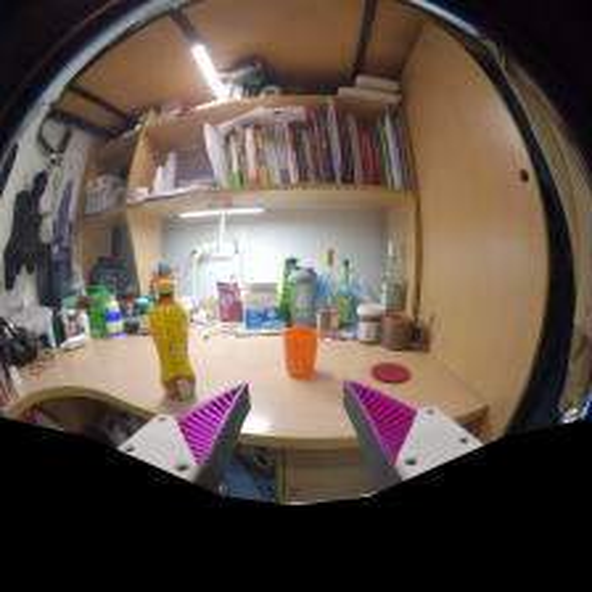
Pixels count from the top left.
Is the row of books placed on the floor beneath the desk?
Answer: No, it is on a shelf above the desk.
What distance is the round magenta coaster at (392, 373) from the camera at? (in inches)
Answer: about 18.2 inches
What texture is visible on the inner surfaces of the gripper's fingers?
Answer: Parallel ridges
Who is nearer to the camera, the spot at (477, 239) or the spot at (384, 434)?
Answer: the spot at (384, 434)
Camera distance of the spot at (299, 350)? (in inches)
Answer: about 18.0 inches
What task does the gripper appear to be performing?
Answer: The open gripper appears to be approaching the desk, possibly to pick up the orange cup and place it on the round red coaster.
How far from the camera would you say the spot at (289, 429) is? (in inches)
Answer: about 11.9 inches
